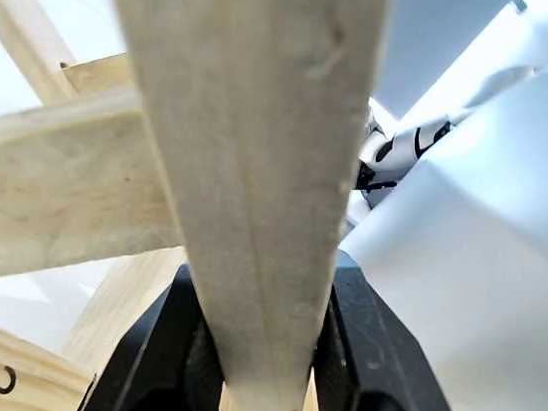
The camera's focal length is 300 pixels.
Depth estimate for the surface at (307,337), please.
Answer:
6 cm.
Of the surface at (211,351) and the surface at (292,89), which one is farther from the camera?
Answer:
The surface at (211,351).
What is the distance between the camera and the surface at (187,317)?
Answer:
6 cm.
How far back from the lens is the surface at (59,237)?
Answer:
7 cm.
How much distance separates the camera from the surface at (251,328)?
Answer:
6 cm.
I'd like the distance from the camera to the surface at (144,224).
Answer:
6 cm.
